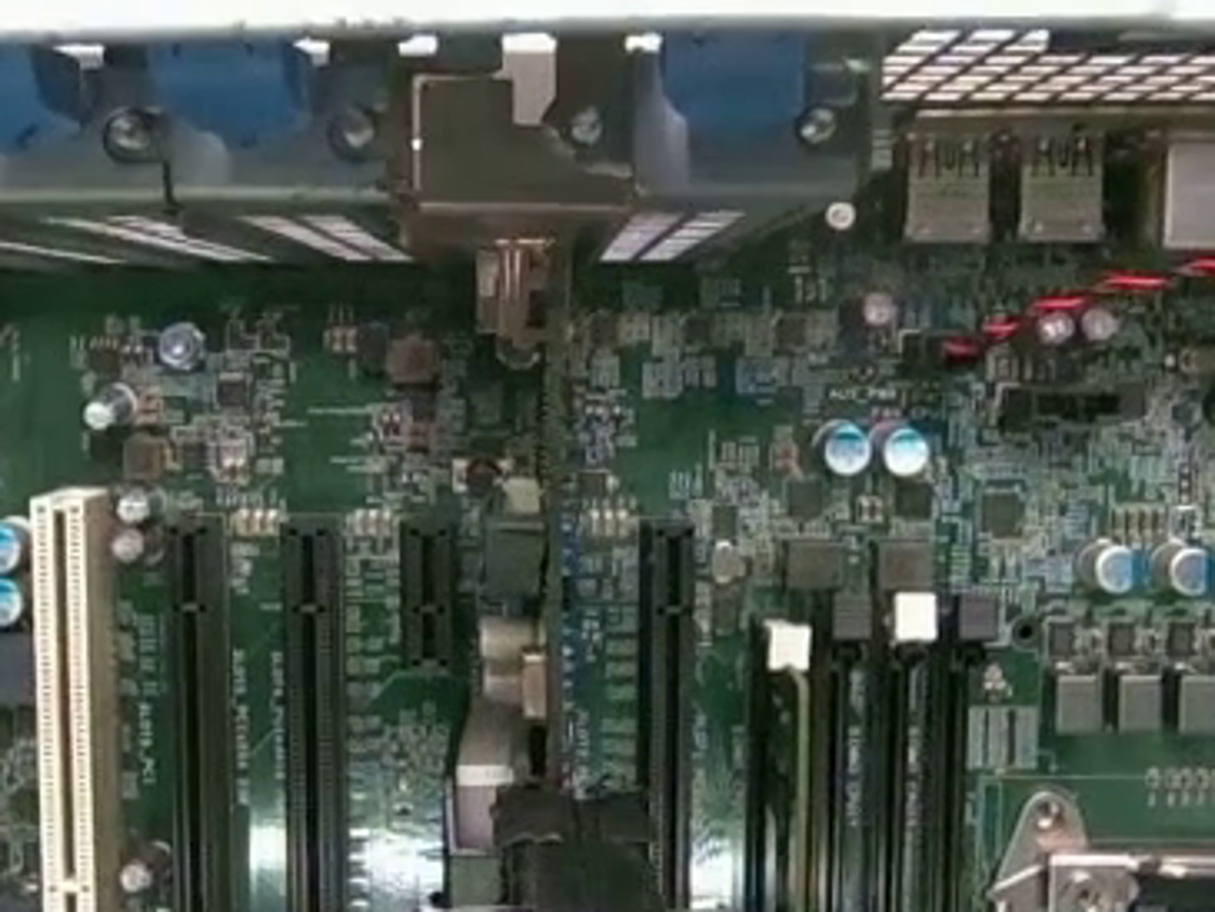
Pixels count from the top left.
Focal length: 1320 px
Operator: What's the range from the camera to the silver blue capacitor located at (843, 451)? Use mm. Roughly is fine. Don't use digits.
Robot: two hundred nineteen millimetres
